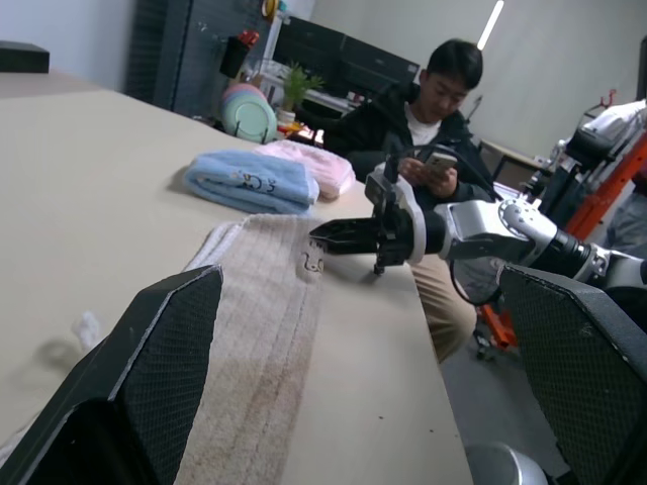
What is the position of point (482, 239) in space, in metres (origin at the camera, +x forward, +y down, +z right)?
(0.418, -0.005, 0.169)

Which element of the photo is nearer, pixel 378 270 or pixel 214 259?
pixel 214 259

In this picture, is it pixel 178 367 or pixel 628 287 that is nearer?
pixel 178 367

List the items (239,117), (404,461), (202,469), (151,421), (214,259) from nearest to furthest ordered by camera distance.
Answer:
(151,421)
(202,469)
(404,461)
(214,259)
(239,117)

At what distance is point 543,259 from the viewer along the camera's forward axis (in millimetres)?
422

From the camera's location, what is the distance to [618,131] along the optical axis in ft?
4.389

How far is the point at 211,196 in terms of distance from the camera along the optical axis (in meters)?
0.479

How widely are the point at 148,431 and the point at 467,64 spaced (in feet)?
3.861

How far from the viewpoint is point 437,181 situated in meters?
0.859

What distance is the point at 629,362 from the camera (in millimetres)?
61

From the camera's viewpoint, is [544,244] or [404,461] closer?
[404,461]

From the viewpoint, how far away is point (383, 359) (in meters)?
0.314

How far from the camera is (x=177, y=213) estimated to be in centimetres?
41.5

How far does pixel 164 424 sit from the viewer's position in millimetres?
69

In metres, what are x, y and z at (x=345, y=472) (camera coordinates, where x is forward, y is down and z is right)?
(0.213, 0.123, 0.012)

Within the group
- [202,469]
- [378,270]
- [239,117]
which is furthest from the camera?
[239,117]

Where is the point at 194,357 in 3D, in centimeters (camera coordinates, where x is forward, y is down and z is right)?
(8.4, 2.4, -2.7)

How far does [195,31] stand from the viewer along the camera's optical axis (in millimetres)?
1041

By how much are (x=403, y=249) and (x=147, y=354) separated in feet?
1.213

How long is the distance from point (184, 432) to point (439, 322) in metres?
0.977

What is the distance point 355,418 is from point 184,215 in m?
0.274

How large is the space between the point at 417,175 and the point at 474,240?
0.475 metres

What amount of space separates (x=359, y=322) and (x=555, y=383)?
276 mm
